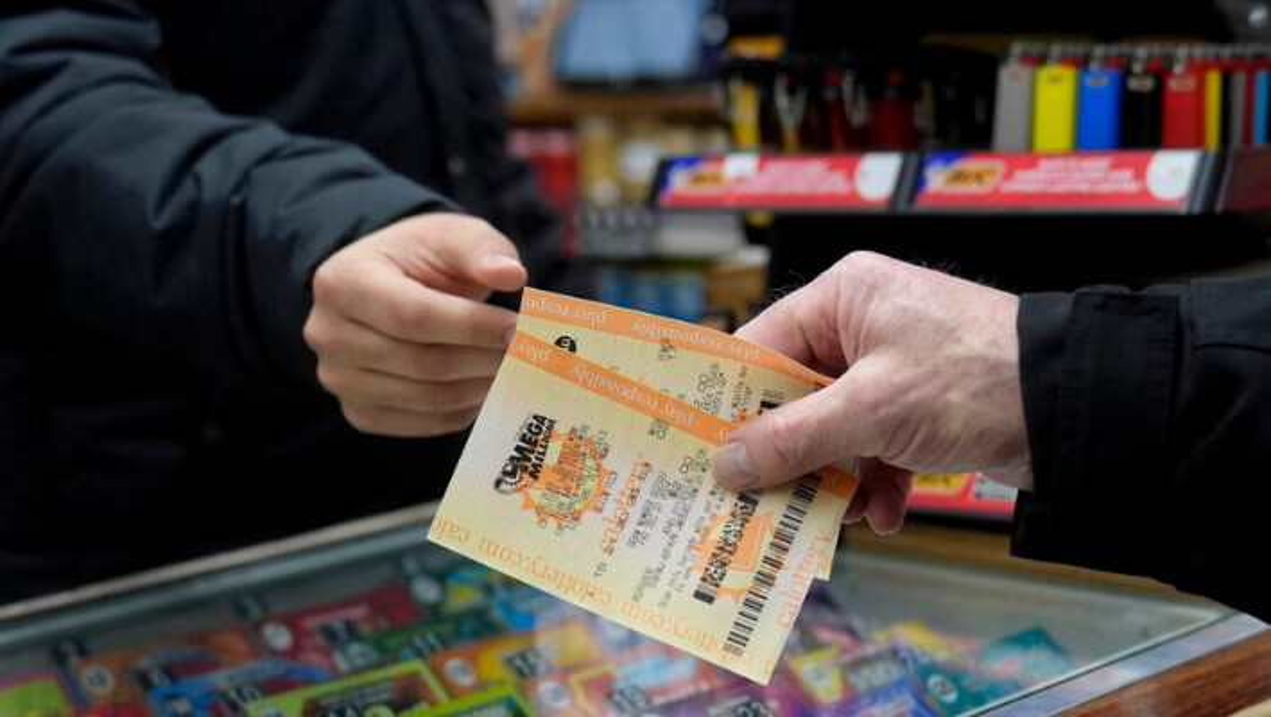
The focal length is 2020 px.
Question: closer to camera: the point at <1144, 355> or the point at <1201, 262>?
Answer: In the depth comparison of the point at <1144, 355> and the point at <1201, 262>, the closer one is the point at <1144, 355>.

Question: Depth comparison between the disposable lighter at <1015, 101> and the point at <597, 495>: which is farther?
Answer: As for the disposable lighter at <1015, 101> and the point at <597, 495>, the farther away is the disposable lighter at <1015, 101>.

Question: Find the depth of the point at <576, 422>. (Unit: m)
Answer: The image puts the point at <576, 422> at a depth of 0.905 m.

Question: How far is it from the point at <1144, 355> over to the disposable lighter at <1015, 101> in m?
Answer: The estimated distance from the disposable lighter at <1015, 101> to the point at <1144, 355> is 0.399 m.

